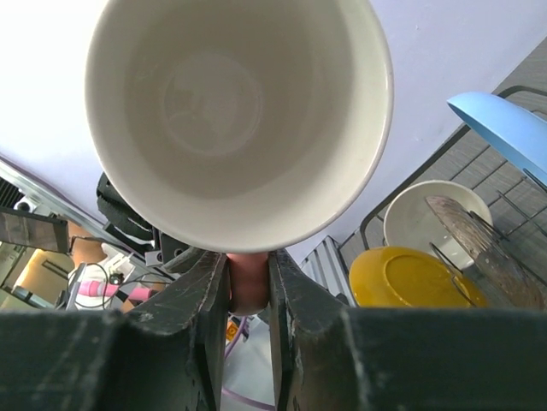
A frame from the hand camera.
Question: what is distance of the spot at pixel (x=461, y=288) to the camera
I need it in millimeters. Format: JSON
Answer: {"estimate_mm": 392}

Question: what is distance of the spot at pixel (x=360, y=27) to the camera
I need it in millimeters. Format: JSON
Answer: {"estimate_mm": 106}

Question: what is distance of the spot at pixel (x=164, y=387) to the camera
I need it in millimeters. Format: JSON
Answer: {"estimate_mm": 54}

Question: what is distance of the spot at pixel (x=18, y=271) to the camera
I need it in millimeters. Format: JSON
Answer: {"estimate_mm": 3207}

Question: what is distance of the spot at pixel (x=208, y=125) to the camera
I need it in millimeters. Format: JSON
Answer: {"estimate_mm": 145}

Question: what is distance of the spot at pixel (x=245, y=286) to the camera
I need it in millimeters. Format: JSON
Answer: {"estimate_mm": 124}

